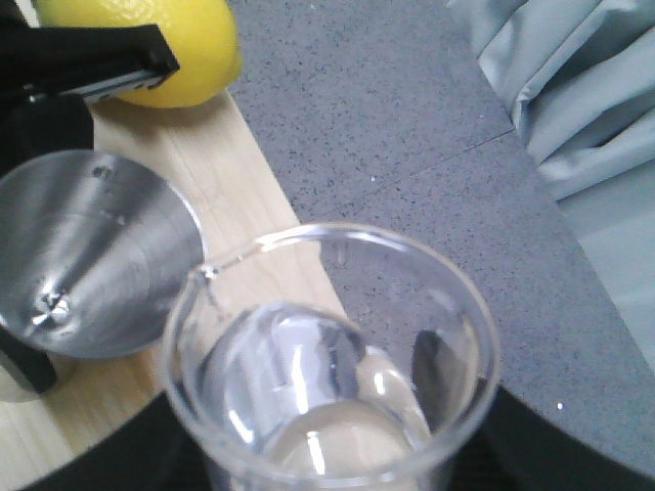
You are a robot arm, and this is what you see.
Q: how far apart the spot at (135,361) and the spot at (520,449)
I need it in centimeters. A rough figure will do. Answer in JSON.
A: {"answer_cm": 18}
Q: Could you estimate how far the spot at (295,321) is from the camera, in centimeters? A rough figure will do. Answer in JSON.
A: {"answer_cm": 10}
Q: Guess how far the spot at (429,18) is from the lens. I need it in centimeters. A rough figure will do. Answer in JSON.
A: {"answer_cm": 49}
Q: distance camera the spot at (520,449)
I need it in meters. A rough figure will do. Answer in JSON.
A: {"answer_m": 0.07}
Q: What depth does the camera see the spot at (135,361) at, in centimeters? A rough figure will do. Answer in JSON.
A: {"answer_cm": 21}
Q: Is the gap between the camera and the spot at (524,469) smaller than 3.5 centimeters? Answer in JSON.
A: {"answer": false}
